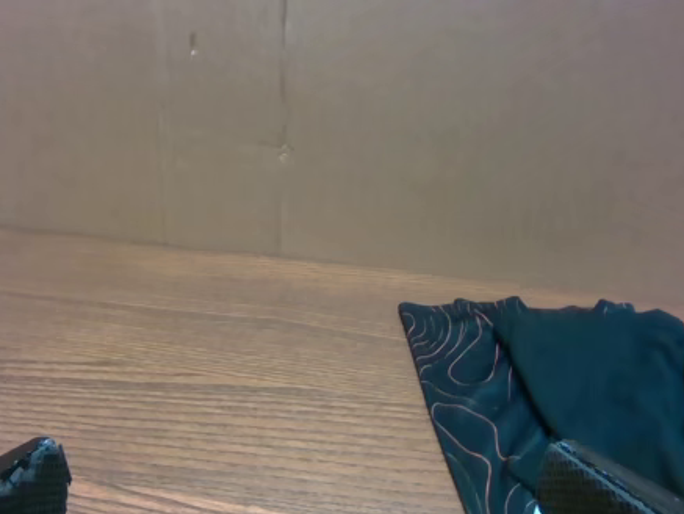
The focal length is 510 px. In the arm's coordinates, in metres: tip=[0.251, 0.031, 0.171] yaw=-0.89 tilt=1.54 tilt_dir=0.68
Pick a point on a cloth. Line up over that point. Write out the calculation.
Cloth: pixel (470, 397)
Spot straight below the gripper: below the picture
Gap right in the picture ≈ 0.142 m
Gap up in the picture ≈ 0.253 m
Picture right, in the arm's axes = (cos(yaw), sin(yaw)) = (cos(-0.89), sin(-0.89)) = (0.629, -0.777)
Picture up, in the arm's axes = (-sin(yaw), cos(yaw)) = (0.777, 0.629)
Move = gap right · picture right + gap up · picture up = 0.142 · (0.629, -0.777) + 0.253 · (0.777, 0.629) = (0.286, 0.049) m
Goal = tip + move = (0.251, 0.031) + (0.286, 0.049) = (0.537, 0.080) m
Distance to move = √(0.286² + 0.049²) = 0.290 m
Lined up before moving (within 0.02 m)? 0.290 ≥ 0.02, so no
